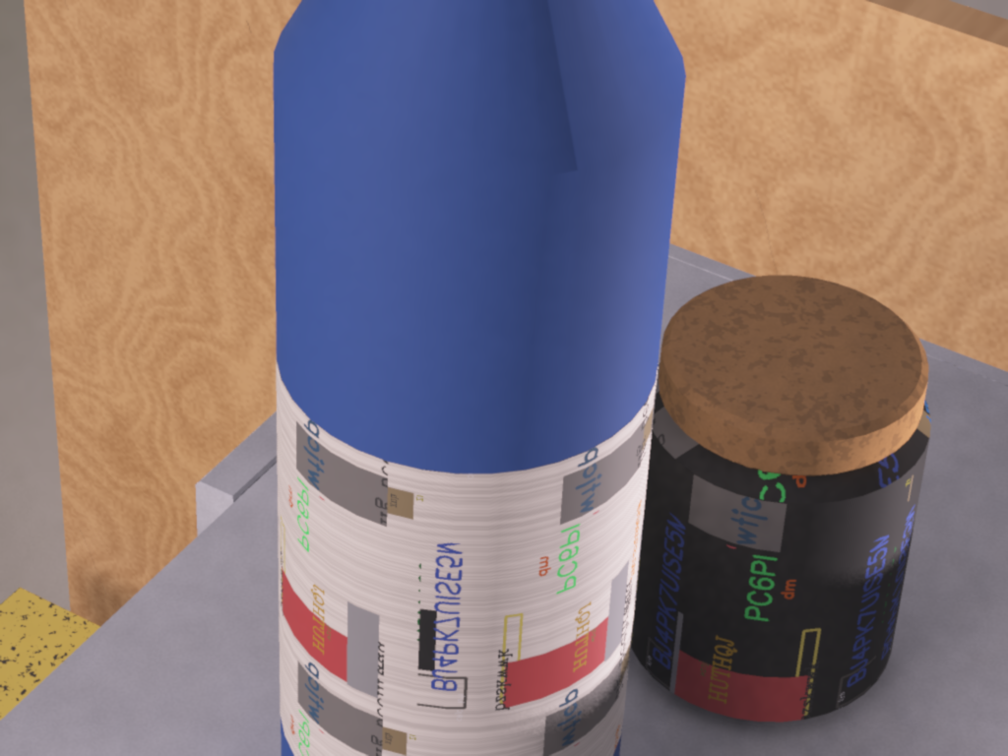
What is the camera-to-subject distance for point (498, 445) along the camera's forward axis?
1.968ft

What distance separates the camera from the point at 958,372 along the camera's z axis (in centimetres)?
89.2

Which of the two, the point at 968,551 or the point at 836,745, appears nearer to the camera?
the point at 836,745

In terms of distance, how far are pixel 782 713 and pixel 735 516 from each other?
71 millimetres

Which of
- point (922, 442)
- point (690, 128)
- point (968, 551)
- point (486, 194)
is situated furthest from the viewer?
point (690, 128)

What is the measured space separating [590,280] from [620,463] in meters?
0.06

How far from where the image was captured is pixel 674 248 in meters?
0.94

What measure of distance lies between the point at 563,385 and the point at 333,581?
82mm

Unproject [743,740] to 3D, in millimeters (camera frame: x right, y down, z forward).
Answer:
(66, 99, 759)

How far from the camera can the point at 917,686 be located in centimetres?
77.9

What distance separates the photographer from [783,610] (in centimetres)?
73.1

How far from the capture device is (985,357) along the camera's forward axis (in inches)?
46.40

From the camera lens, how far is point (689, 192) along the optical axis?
3.995 feet

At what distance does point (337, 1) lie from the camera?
0.57m

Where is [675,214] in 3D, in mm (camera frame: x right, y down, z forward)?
(76, -73, 1229)

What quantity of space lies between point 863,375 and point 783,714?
0.332ft

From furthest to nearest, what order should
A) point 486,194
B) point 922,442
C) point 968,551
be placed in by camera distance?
point 968,551
point 922,442
point 486,194

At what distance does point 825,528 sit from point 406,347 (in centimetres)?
17.1

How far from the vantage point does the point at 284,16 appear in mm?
1292

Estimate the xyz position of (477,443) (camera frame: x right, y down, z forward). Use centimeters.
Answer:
(-0.6, 1.4, 59.9)

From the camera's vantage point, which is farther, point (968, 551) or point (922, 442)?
point (968, 551)

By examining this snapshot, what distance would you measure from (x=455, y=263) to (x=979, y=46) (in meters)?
0.58
